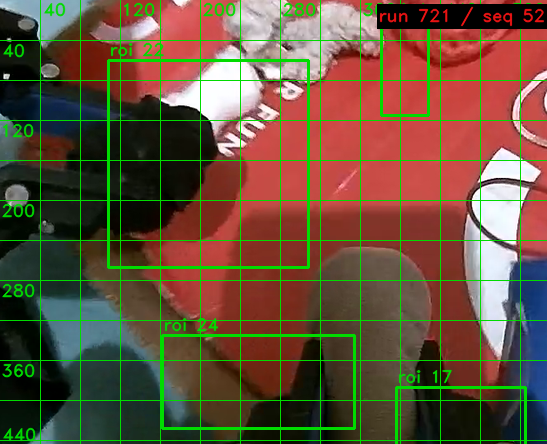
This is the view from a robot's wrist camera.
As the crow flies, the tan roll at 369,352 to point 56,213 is 3.6 inches.
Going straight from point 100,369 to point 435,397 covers 6.3 inches.
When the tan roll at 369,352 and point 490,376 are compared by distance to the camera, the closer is the tan roll at 369,352.
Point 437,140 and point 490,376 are 3.9 inches apart.
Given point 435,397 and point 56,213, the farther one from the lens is point 56,213.
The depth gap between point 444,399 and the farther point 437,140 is 4.6 inches.
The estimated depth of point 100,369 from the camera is 8.0 inches.
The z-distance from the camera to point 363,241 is 7.4 inches.
